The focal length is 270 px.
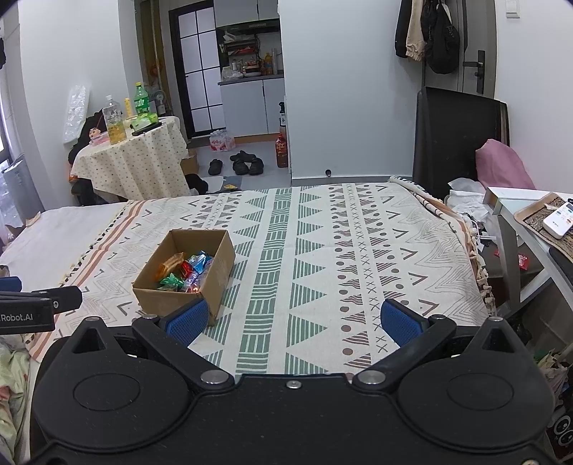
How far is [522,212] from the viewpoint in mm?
307

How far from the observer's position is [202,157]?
2.57 m

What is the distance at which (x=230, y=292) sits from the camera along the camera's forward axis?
0.54m

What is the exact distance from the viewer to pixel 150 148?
98.4 centimetres

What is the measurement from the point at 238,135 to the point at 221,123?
0.57m

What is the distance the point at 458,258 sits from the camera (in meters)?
0.51

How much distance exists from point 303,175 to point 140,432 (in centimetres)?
190.4

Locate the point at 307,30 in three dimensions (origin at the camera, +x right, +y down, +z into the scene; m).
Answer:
(0.079, -1.230, 1.258)

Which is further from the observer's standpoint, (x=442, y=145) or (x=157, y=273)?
(x=442, y=145)

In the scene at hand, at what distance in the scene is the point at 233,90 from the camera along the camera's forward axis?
2.50 m

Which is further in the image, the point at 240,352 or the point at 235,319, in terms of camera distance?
the point at 235,319

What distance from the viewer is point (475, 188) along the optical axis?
69.6cm

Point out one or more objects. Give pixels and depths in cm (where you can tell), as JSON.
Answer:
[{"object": "box", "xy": [215, 275], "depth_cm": 47.9}, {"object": "remote", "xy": [559, 218]}, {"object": "snacks", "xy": [183, 274]}]

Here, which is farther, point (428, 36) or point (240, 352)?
point (428, 36)

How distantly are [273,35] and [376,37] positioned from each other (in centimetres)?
182.9

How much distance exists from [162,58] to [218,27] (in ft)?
3.07

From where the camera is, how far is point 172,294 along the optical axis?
412 millimetres

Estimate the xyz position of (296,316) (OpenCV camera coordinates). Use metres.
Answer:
(0.004, 0.149, 0.475)
